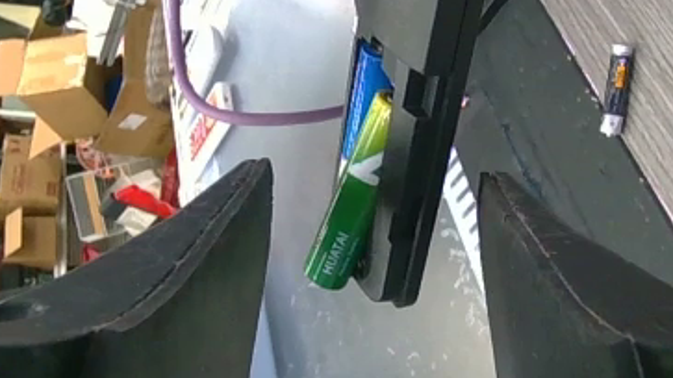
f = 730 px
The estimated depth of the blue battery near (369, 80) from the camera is 141 millimeters.
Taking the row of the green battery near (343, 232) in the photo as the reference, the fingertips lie above it.
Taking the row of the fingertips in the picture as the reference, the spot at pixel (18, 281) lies below it.
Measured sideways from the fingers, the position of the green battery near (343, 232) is 6 millimeters to the left.
